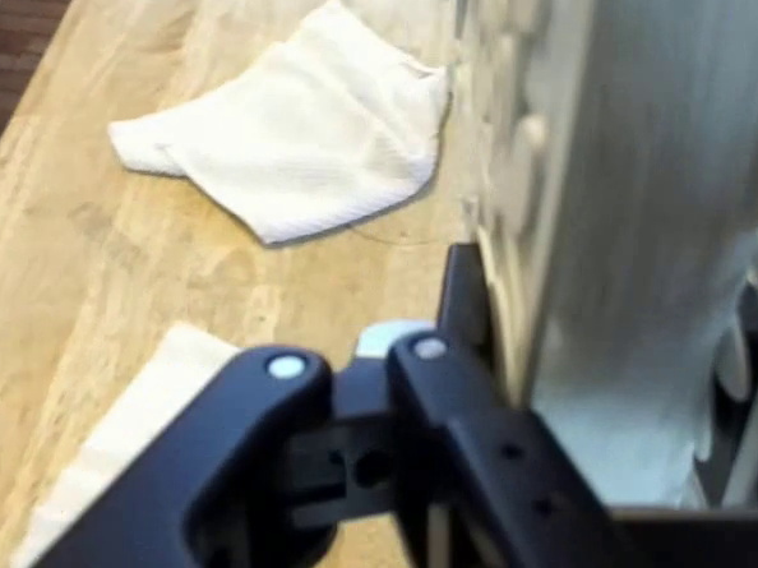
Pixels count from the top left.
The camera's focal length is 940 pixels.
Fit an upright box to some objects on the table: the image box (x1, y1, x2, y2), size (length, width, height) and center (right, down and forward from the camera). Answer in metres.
1. white cloth: [108, 0, 448, 245], [0.216, 0.175, 0.016], [-0.054, -0.108, 0.671] m

